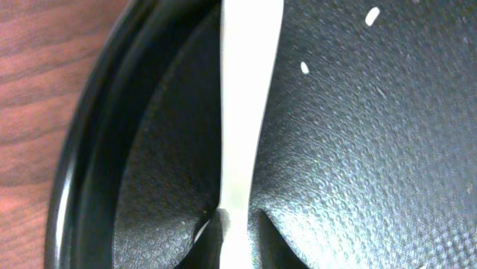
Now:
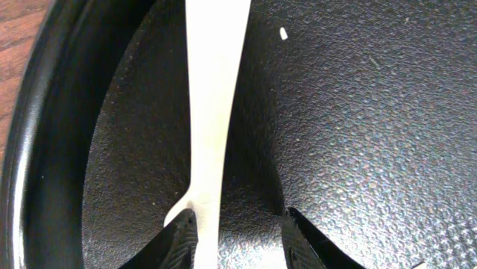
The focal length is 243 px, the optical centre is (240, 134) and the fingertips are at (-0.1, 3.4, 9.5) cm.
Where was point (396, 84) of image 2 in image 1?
[399, 111]
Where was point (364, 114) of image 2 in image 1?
[372, 138]
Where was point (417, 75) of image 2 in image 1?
[416, 103]
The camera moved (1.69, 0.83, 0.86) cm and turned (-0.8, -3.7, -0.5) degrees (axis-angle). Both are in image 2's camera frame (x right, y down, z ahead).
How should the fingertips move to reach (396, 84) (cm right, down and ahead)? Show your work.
Same point in image 1: (399, 111)
Lens distortion: small
Without the rotation = (399, 111) rotated by (0.8, 3.7, 0.5) degrees = (423, 108)
Shift in x = 423 - 396 = 27 px
Pixels from centre = 423 - 240 = 183 px
Depth = (focal length * move right - pixels from centre * move ahead) / shift = (243 * 1.69 - 183 * 0.86) / 27 = (410.67 - 157.38) / 27 = 253.29 / 27 = 9.4 cm
Right of the camera = (x - centre x) * depth / focal length = (396 - 240) * 9.4 / 243 = 6.0 cm
Down from the camera = (y - centre y) * depth / focal length = (84 - 134) * 9.4 / 243 = -1.9 cm
Offset = (right, down, depth) - fingertips = (6.0, -1.9, 9.4) - (-0.1, 3.4, 9.5) = (6.1, -5.3, -0.1) cm
Is that point where the fingertips would close? no
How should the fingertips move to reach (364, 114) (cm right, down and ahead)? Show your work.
Same point in image 1: (372, 138)
Lens distortion: small
Without the rotation = (372, 138) rotated by (0.8, 3.7, 0.5) degrees = (393, 136)
Shift in x = 393 - 364 = 29 px
Pixels from centre = 393 - 240 = 153 px
Depth = (focal length * move right - pixels from centre * move ahead) / shift = (243 * 1.69 - 153 * 0.86) / 29 = (410.67 - 131.58) / 29 = 279.09 / 29 = 9.6 cm
Right of the camera = (x - centre x) * depth / focal length = (364 - 240) * 9.6 / 243 = 4.9 cm
Down from the camera = (y - centre y) * depth / focal length = (114 - 134) * 9.6 / 243 = -0.8 cm
Offset = (right, down, depth) - fingertips = (4.9, -0.8, 9.6) - (-0.1, 3.4, 9.5) = (5.0, -4.2, 0.1) cm
Is that point where the fingertips would close? no
